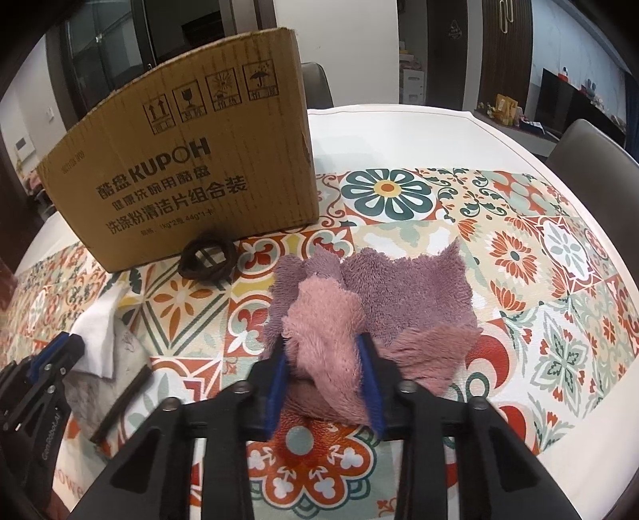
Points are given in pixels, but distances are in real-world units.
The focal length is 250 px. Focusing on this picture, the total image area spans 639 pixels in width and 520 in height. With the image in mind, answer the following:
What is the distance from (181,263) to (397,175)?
0.737 feet

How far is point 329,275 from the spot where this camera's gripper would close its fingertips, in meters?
0.038

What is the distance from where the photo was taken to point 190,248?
0.572 feet

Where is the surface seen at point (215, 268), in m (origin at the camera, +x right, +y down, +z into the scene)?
(-0.077, -0.005, 0.164)

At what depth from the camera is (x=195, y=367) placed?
0.440ft

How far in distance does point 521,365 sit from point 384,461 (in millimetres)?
103

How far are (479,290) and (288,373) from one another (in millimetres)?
136

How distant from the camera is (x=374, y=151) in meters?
0.281

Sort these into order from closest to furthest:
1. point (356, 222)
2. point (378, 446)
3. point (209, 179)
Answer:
point (378, 446), point (209, 179), point (356, 222)

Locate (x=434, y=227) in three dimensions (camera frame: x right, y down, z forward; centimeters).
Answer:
(9.2, -4.1, 18.8)

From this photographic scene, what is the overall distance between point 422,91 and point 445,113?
123.77 inches

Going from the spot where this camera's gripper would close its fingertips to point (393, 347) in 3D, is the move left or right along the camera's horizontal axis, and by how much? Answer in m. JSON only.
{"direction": "right", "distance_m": 0.035}

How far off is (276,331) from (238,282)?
5.4 centimetres

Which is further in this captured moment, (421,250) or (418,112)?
(418,112)

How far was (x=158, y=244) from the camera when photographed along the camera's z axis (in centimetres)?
18.0

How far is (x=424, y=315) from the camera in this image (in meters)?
0.135

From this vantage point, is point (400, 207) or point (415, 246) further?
point (400, 207)

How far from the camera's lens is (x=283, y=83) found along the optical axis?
0.342 ft

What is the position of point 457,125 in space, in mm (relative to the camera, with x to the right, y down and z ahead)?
(257, -289, 358)

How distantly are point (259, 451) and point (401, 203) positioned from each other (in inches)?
8.58

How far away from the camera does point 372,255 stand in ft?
0.489

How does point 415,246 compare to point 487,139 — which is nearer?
point 415,246

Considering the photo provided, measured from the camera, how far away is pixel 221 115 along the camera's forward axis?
0.112 meters

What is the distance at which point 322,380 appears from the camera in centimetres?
10.3

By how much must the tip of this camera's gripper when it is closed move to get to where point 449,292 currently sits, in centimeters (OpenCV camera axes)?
(7.7, -2.6, 1.0)

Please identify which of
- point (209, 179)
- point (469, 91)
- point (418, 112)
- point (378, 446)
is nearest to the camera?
point (378, 446)

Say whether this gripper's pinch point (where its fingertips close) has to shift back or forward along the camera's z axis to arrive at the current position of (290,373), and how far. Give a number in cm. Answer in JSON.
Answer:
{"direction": "back", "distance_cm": 2.0}
